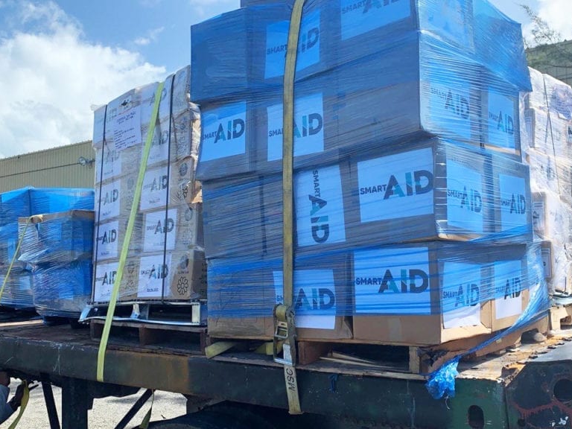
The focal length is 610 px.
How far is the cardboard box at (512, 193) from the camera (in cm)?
256.1
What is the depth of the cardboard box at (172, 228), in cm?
324.6
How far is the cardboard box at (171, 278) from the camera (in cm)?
321.1
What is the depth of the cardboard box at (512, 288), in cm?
253.3
